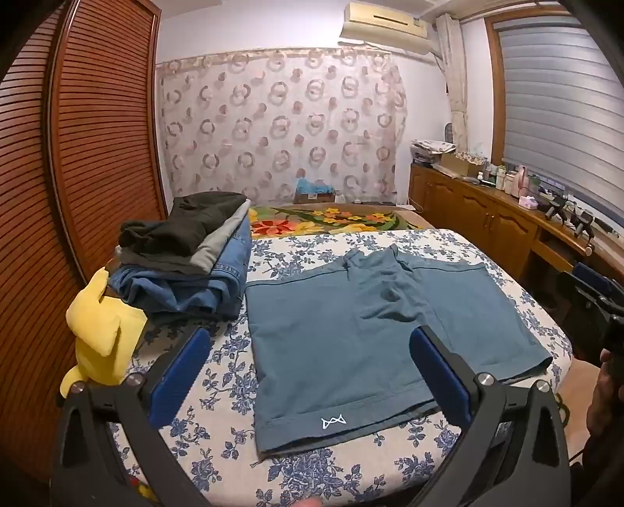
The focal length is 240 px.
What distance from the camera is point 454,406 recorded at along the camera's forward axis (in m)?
0.06

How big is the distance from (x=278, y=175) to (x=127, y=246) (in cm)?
198.8

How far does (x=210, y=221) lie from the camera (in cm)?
29.5

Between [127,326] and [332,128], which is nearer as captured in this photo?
[127,326]

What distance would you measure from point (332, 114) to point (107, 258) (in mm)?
2014

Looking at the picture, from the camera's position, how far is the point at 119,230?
74.0cm

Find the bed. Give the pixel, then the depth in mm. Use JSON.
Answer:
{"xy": [218, 390], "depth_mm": 219}

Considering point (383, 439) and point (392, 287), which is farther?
point (392, 287)

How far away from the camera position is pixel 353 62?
1.60 metres

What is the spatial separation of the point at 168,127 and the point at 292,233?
1673mm

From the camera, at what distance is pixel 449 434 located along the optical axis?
161 mm

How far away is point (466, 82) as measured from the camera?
4.624 feet

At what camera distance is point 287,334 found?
288 millimetres

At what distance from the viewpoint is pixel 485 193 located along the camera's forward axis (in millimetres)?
1265

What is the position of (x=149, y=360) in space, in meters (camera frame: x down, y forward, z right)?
(0.131, 0.238, -0.208)

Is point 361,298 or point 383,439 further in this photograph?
point 361,298

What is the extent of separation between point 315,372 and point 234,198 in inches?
12.31

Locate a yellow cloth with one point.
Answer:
(101,332)

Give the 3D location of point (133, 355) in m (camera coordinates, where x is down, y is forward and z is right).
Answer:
(0.130, 0.239, -0.239)
